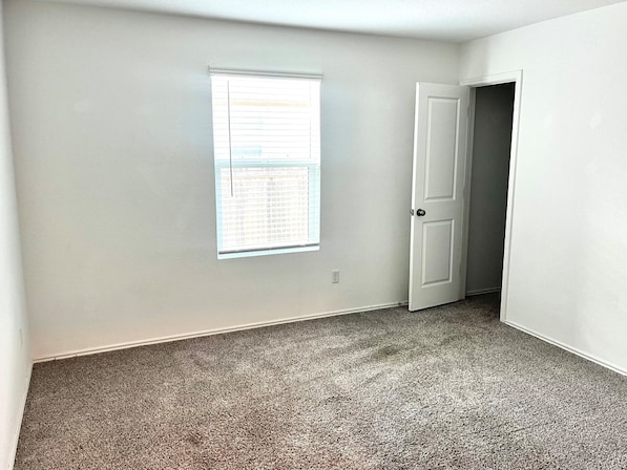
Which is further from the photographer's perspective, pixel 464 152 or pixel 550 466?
pixel 464 152

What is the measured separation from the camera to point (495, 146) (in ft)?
15.4

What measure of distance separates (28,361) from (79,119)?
5.32 feet

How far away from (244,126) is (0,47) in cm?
157

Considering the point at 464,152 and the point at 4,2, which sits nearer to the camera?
the point at 4,2

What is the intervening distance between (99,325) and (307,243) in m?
1.70

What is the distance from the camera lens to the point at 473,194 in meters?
4.70

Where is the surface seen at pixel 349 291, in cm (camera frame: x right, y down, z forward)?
(32, 50, 427)

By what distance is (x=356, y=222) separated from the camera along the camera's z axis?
13.7 feet

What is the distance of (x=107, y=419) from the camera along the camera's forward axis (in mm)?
2619

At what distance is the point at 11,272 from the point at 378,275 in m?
2.83

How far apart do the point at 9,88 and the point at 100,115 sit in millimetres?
528

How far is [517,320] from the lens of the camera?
3943 millimetres

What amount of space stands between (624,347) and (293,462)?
2.34 metres

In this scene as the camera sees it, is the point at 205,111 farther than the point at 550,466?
Yes

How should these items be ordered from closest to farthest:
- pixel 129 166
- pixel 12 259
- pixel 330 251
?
pixel 12 259 → pixel 129 166 → pixel 330 251

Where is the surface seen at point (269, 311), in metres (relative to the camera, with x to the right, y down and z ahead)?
(-0.37, 0.63, 3.98)

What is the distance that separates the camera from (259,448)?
2.35m

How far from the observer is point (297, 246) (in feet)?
13.2

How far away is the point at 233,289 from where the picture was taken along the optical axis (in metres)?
3.82

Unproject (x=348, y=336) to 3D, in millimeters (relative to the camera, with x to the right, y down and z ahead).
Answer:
(271, 794, 3759)

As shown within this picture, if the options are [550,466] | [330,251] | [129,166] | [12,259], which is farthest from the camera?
[330,251]

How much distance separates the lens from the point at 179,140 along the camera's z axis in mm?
3472
